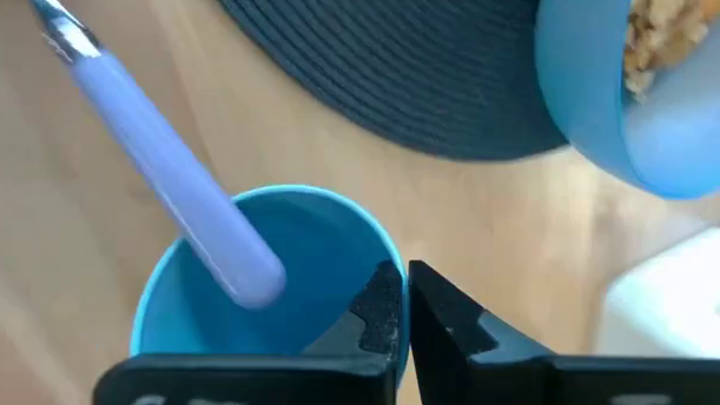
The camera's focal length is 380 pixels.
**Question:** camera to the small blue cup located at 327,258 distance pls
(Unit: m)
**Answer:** 0.14

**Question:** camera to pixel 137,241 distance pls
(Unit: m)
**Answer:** 0.15

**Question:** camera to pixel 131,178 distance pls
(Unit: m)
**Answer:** 0.14

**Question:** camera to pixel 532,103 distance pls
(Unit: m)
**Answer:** 0.21

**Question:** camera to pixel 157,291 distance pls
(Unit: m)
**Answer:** 0.10

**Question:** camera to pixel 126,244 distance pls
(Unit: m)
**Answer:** 0.15

